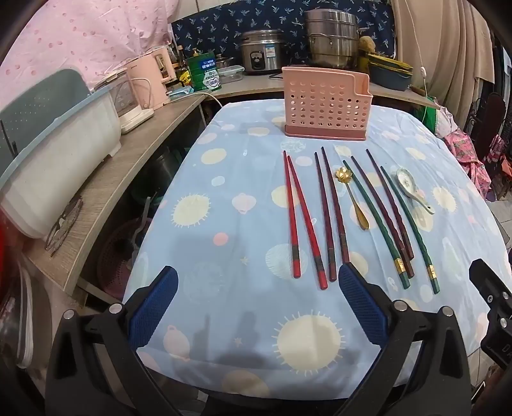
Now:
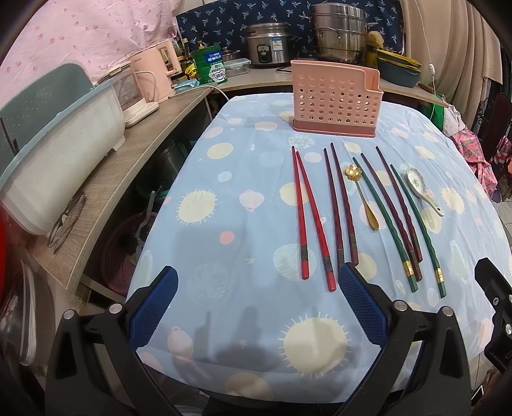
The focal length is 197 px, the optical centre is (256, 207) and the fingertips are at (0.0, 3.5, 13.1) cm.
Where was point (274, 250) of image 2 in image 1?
[267, 250]
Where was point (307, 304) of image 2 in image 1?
[302, 302]
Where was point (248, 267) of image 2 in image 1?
[242, 266]
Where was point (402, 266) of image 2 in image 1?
[393, 264]
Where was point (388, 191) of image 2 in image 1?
[378, 191]
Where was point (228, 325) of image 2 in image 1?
[225, 323]
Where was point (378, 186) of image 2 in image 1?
[368, 187]
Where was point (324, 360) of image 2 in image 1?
[319, 357]
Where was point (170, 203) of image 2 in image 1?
[165, 207]
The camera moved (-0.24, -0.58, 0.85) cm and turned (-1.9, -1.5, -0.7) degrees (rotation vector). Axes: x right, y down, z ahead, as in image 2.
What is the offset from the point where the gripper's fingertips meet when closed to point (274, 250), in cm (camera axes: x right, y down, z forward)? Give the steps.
In image 1: (267, 250)
Lens distortion: small
With the camera's turn undone = (267, 250) rotated by (1.9, 1.5, 0.7) degrees = (272, 243)
Disparity in y = 243 - 250 = -7 px, too small to triangulate
Depth by eye: about 22.5 cm
Right of the camera = (x - centre x) * depth / focal length = (274 - 256) * 22.5 / 197 = 2.1 cm
Down from the camera = (y - centre y) * depth / focal length = (250 - 207) * 22.5 / 197 = 4.9 cm
Offset = (right, down, depth) - fingertips = (2.1, 4.9, 22.5) - (0.0, 3.5, 13.1) = (2.1, 1.4, 9.4) cm
Between the fingers? no
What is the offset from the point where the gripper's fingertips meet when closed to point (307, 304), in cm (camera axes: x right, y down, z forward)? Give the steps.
In image 1: (302, 302)
Lens distortion: too large to triangulate
Depth by eye: about 17.9 cm
Right of the camera: about 5.2 cm
Down from the camera: about 9.8 cm
Offset = (right, down, depth) - fingertips = (5.2, 9.8, 17.9) - (0.0, 3.5, 13.1) = (5.2, 6.3, 4.8) cm
Between the fingers? no
